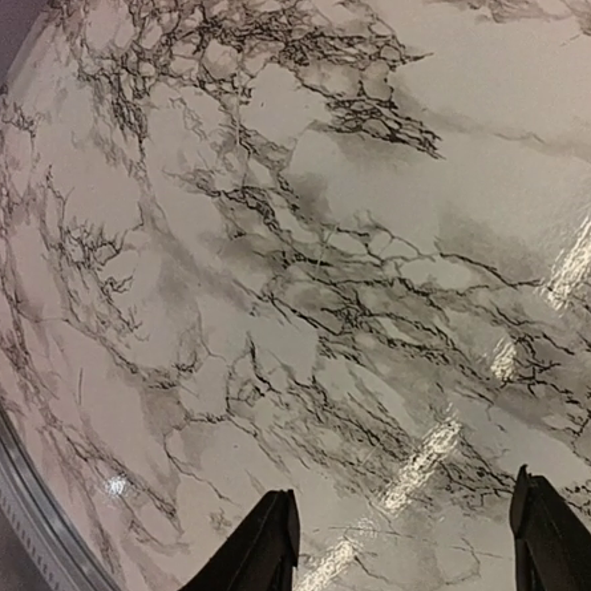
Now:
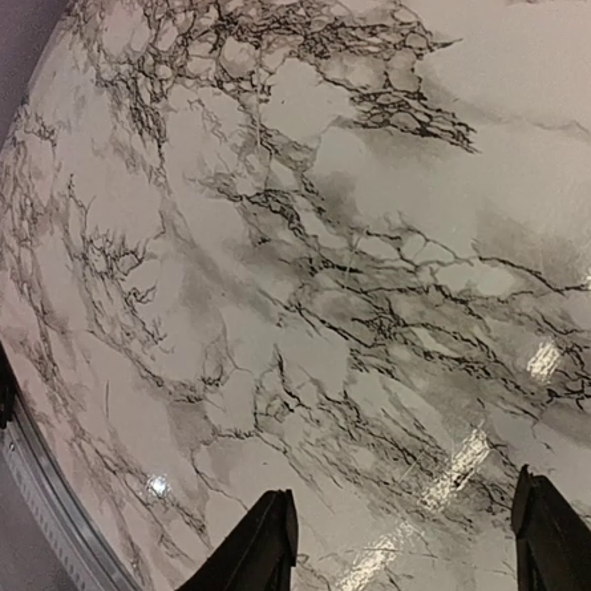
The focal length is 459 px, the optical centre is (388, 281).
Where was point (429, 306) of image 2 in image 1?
[393, 297]
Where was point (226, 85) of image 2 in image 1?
[208, 86]
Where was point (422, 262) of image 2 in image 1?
[388, 257]
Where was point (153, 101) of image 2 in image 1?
[135, 97]
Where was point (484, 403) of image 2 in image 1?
[442, 387]
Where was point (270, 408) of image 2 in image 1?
[241, 393]
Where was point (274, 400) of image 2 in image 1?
[245, 385]
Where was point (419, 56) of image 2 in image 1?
[392, 67]
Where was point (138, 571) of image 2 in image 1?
[108, 559]
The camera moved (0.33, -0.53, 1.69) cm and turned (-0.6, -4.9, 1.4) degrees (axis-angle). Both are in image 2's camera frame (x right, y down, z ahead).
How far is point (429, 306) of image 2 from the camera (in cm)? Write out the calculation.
Same point in image 1: (393, 297)
Lens distortion: small
With the camera's turn undone = (393, 297) rotated by (0.6, 4.9, -1.4) degrees = (433, 292)
Disparity in y = 292 − 306 = -14 px
Pixels from centre = 292 − 281 = 11 px
Depth = (focal length × move down − pixels from centre × move ahead) / disparity = (459 × (-0.53) − 11 × 1.69) / (-14) = (-243.27 − 18.59) / (-14) = -261.86 / (-14) = 18.7 cm
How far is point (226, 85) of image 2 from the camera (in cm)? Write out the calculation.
Same point in image 1: (208, 86)
Lens distortion: too large to triangulate
Depth by eye ≈ 25.0 cm
